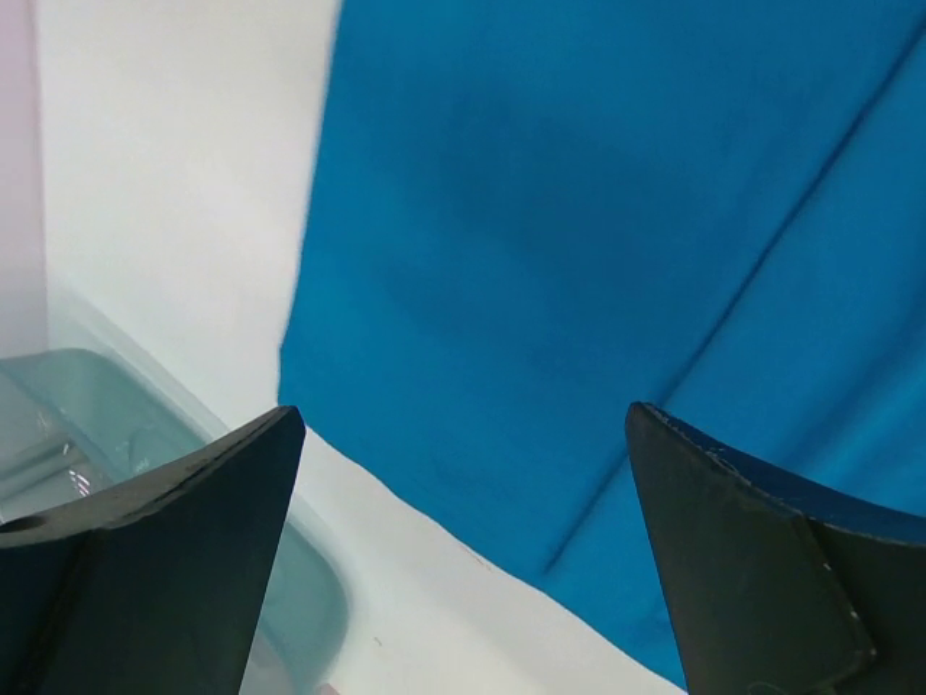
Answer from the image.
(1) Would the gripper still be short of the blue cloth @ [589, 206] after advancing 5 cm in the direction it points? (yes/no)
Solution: Yes
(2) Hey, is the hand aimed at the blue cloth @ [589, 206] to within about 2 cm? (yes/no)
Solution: No
